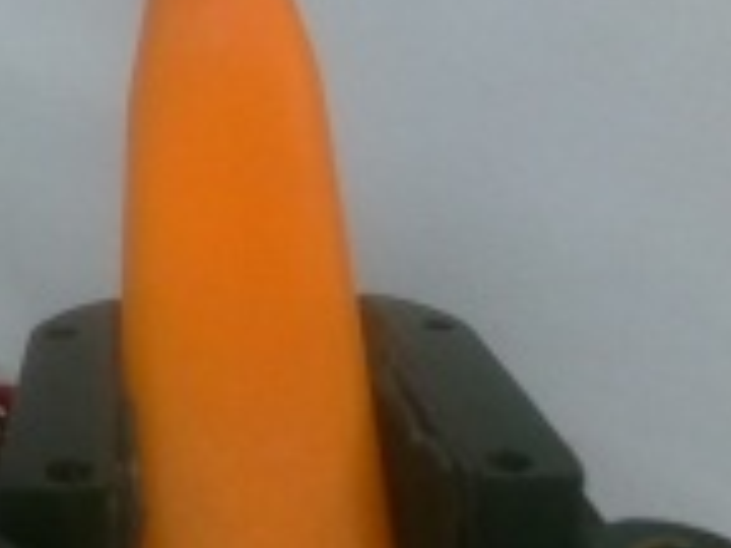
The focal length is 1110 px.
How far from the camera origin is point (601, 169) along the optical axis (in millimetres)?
214

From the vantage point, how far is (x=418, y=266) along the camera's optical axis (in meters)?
0.192

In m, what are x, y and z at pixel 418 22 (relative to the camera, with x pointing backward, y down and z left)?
(-0.230, -0.050, -0.009)

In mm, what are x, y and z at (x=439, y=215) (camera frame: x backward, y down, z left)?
(-200, -10, -12)

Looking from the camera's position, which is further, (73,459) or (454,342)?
(454,342)

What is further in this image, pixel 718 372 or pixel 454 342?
pixel 718 372

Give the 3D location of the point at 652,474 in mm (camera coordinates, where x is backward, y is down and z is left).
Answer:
(-176, 30, -42)

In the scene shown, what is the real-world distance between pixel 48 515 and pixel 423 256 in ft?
0.413

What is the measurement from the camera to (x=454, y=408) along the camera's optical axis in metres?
0.087

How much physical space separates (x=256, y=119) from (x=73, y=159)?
0.079 meters

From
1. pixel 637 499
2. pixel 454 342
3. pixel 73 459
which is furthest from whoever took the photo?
pixel 637 499

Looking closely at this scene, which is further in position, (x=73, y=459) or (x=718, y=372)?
(x=718, y=372)

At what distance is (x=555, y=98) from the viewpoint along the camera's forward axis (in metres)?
0.223

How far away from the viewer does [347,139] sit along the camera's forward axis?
207mm

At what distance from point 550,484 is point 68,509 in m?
0.033

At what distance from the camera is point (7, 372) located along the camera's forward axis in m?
0.163

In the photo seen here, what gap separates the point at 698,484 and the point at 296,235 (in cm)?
9.5

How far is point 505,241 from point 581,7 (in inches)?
2.67

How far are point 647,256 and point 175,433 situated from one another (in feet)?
0.429

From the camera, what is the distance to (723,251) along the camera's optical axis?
0.207m

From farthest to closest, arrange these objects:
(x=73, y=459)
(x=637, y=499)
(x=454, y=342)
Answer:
(x=637, y=499) → (x=454, y=342) → (x=73, y=459)

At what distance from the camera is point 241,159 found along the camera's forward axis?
11.7cm

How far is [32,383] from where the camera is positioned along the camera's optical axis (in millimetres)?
90
